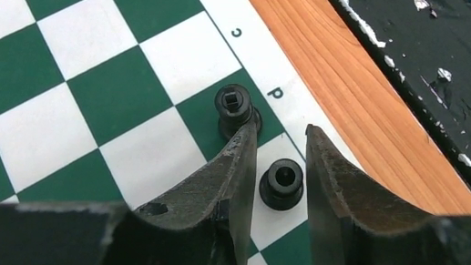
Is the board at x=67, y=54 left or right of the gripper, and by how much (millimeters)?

Left: 103 mm

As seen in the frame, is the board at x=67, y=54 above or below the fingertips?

Above

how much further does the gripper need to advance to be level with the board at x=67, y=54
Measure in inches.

1.9 in

